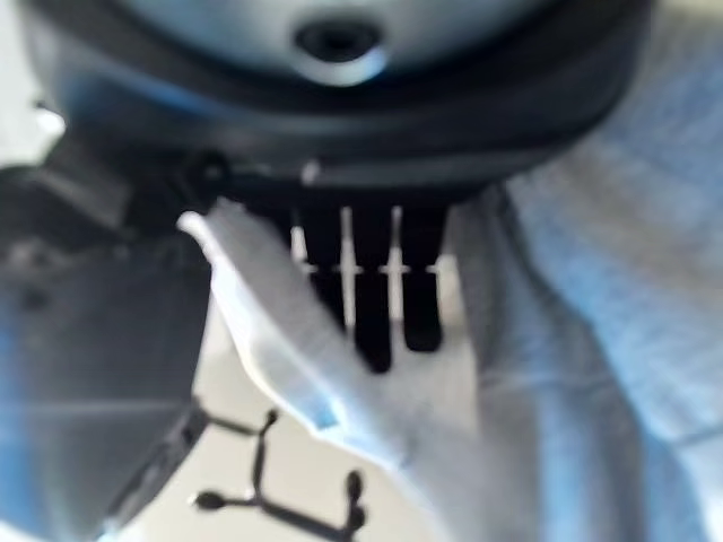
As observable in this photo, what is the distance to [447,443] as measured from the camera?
0.086 m

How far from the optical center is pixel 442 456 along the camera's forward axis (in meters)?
0.085

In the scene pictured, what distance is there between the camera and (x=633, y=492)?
0.075 m

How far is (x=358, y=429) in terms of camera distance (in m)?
0.088

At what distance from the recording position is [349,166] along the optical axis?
6.2cm

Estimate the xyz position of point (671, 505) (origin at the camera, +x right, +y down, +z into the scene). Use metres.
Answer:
(0.066, 0.048, 0.071)

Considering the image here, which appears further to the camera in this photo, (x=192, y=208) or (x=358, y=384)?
(x=358, y=384)

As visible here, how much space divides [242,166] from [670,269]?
0.088 metres

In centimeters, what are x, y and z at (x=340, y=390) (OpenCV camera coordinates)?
(-0.5, 2.8, 8.9)

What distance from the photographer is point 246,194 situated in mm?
67

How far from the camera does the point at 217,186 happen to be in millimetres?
63

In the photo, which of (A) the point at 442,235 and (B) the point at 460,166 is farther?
(A) the point at 442,235

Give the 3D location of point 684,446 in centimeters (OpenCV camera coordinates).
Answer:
(6.5, 3.3, 6.8)

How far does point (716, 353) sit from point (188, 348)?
0.347 feet

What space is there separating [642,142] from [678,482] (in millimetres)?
73

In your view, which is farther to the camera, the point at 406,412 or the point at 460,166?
the point at 406,412

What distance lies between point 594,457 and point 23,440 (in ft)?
0.352

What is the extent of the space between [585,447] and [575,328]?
27 mm

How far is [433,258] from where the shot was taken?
0.096 m

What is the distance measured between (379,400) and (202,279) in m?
0.052

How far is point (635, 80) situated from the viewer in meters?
0.066
